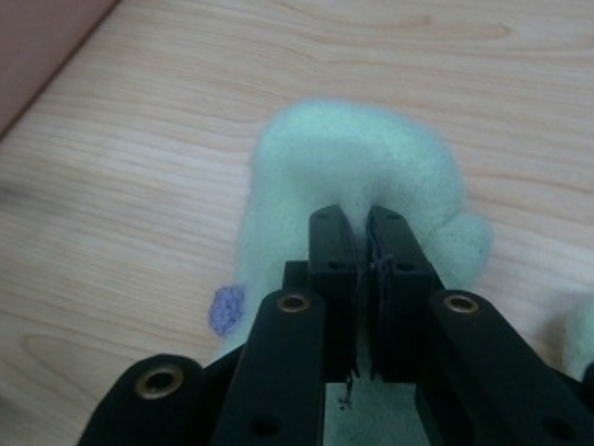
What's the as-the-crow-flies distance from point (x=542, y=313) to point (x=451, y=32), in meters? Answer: 0.16 m
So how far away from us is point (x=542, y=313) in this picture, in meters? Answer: 0.14 m
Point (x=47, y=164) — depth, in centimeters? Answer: 21 cm
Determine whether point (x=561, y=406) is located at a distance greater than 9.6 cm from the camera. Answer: no
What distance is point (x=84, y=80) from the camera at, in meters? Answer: 0.24 m
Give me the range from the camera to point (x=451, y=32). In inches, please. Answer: 9 in
